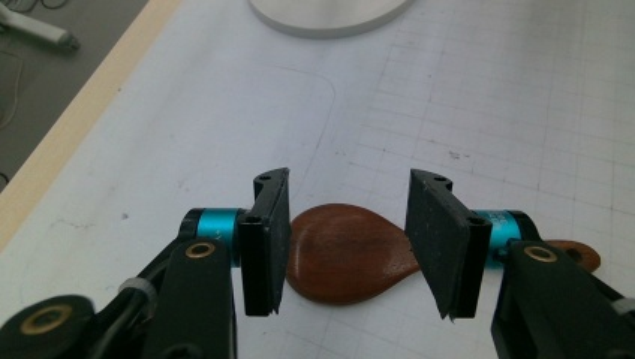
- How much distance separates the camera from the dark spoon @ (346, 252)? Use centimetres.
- approximately 23 centimetres
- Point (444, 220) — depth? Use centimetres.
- approximately 8 centimetres
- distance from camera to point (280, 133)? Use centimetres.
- approximately 29 centimetres
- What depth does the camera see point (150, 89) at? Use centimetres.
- approximately 34 centimetres
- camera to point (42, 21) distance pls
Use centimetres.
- approximately 146 centimetres
